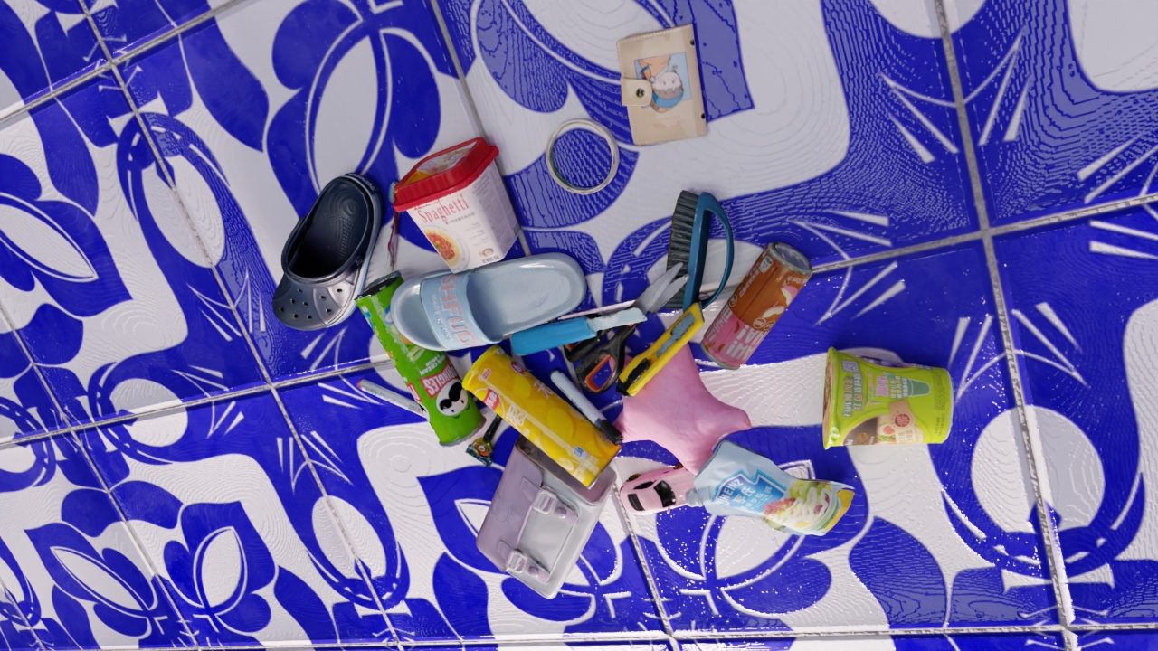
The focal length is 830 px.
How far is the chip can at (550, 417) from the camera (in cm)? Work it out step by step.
Edge pixels: (475, 361), (604, 467)
True size parallel to the image plane: about 21.5 cm
Size in pixels = sqrt((604 - 475)^2 + (467 - 361)^2) = 167 px
Depth = focal length * true size / size in pixels = 830 * 21.5 / 167 = 106.9 cm
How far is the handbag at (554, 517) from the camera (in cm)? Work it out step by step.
Edge pixels: (607, 466), (548, 599)
True size parallel to the image plane: about 19.9 cm
Size in pixels = sqrt((607 - 548)^2 + (599 - 466)^2) = 145 px
Depth = focal length * true size / size in pixels = 830 * 19.9 / 145 = 113.9 cm
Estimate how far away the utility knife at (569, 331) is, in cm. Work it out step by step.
Edge pixels: (510, 345), (643, 312)
True size parallel to the image plane: about 16.5 cm
Size in pixels = sqrt((643 - 510)^2 + (345 - 312)^2) = 137 px
Depth = focal length * true size / size in pixels = 830 * 16.5 / 137 = 100.0 cm
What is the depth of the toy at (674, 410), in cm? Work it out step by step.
Edge pixels: (623, 441), (700, 376)
True size parallel to the image plane: about 11.9 cm
Size in pixels = sqrt((700 - 623)^2 + (441 - 376)^2) = 101 px
Depth = focal length * true size / size in pixels = 830 * 11.9 / 101 = 97.8 cm
